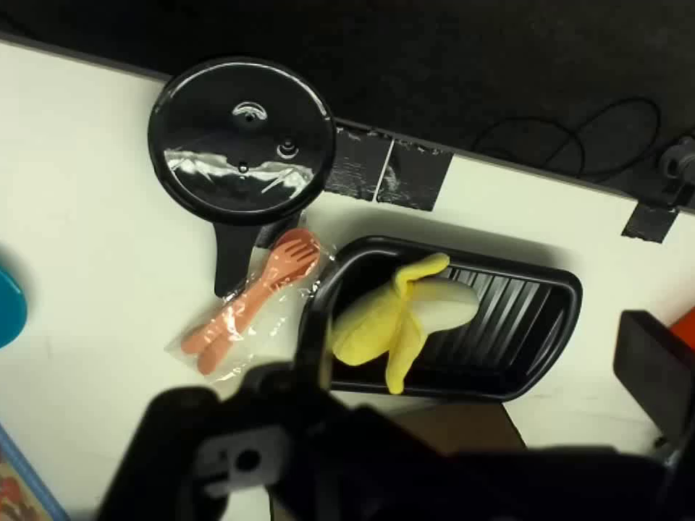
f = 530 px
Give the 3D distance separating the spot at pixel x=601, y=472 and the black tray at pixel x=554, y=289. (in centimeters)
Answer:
Approximately 41.7 cm.
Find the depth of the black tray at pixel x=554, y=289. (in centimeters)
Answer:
Approximately 47.9 cm.
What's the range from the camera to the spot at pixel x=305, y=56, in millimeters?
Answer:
Approximately 1177 mm.
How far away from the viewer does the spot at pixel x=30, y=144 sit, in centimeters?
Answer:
Approximately 35.4 cm.
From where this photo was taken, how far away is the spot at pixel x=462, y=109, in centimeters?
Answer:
Approximately 130.7 cm.
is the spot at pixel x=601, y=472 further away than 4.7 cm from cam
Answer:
Yes.
